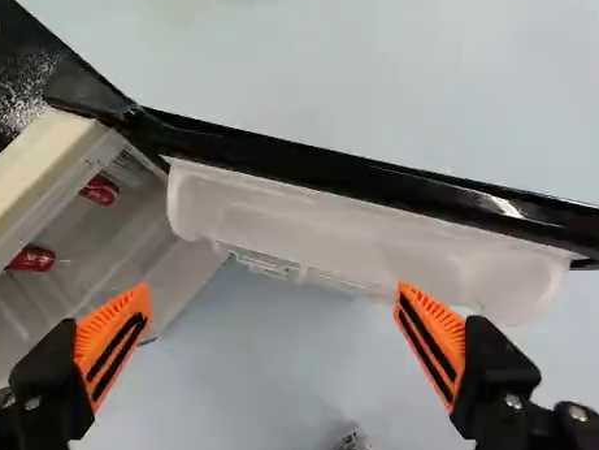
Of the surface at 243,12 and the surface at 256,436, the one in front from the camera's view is the surface at 256,436.
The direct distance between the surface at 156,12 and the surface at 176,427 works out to 160.2 centimeters.
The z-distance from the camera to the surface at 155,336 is 96.2 centimeters.
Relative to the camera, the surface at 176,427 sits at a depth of 94.0 centimeters.
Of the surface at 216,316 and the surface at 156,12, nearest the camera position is the surface at 216,316.
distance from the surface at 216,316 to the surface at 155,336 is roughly 20.1 centimeters
